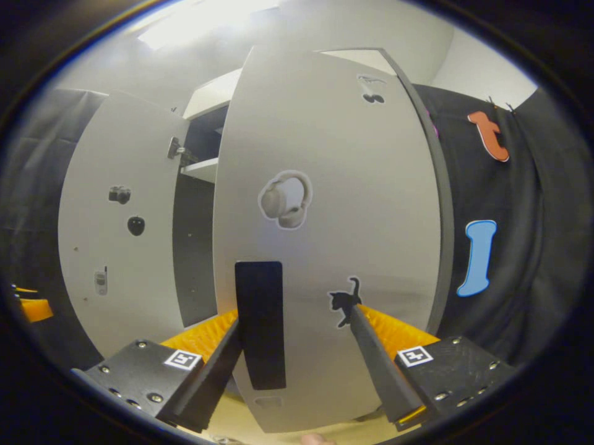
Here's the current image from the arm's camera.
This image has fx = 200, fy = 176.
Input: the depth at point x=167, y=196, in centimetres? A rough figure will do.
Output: Approx. 36 centimetres
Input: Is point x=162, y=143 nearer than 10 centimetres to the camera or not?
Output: Nope
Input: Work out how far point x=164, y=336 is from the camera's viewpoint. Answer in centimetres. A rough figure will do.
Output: Approx. 29 centimetres
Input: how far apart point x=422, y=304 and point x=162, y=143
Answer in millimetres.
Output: Approx. 568 millimetres
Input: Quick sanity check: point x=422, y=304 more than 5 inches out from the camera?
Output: Yep
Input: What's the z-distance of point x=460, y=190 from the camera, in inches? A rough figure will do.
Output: Approx. 19 inches
